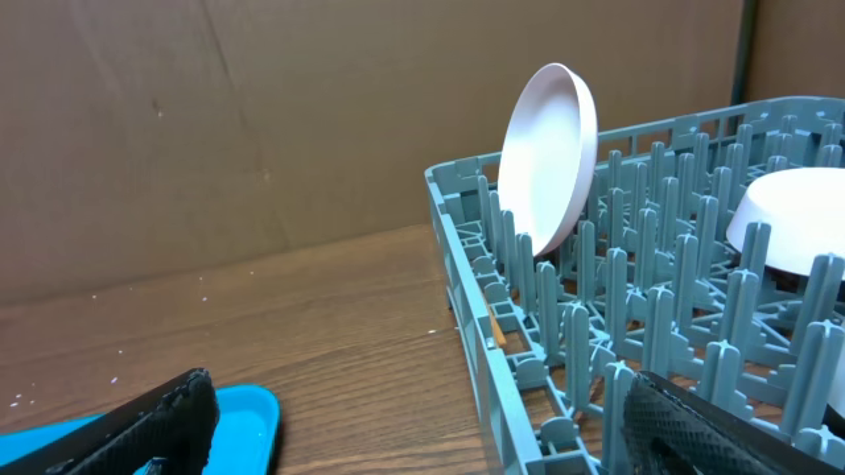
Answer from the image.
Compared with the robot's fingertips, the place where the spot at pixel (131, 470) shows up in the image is lower.
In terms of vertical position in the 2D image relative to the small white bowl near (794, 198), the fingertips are further down.
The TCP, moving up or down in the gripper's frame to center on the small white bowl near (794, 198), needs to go 3 cm down.
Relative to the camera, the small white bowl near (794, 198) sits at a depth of 31 cm.
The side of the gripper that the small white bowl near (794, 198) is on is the right.
